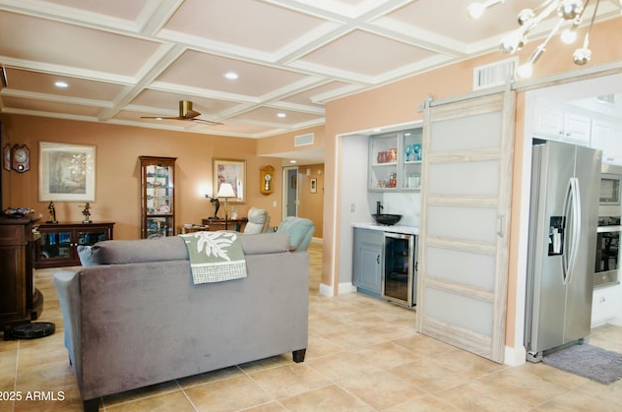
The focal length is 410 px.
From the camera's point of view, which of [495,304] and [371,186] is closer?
[495,304]

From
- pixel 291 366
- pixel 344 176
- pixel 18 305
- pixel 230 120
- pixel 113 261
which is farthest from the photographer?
pixel 230 120

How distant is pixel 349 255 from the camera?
17.9ft

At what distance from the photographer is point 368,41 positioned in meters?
3.39

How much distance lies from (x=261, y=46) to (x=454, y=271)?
2.64 m

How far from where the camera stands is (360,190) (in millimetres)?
5514

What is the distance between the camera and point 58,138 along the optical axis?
6812 mm

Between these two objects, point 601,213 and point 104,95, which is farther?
point 104,95

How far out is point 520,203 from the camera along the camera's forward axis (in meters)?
3.21

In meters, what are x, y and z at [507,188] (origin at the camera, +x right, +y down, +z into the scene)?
(1.55, -0.14, 3.22)

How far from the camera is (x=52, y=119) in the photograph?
676 centimetres

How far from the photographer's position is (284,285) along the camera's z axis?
9.82ft

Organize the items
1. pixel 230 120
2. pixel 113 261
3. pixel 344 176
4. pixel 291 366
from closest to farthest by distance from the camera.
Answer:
pixel 113 261 < pixel 291 366 < pixel 344 176 < pixel 230 120

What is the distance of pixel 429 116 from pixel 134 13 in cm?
262

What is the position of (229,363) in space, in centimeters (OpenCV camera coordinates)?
(-56, 108, 281)

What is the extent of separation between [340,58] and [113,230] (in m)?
5.36

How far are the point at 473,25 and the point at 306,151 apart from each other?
4.76 m

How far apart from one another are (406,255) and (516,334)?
1.68 m

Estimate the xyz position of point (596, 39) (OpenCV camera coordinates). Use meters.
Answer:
(1.93, -1.12, 2.77)

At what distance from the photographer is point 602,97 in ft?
13.2

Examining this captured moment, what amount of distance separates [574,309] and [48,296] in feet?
18.5

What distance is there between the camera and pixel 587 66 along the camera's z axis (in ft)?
9.09

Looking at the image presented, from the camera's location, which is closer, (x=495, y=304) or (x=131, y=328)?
(x=131, y=328)
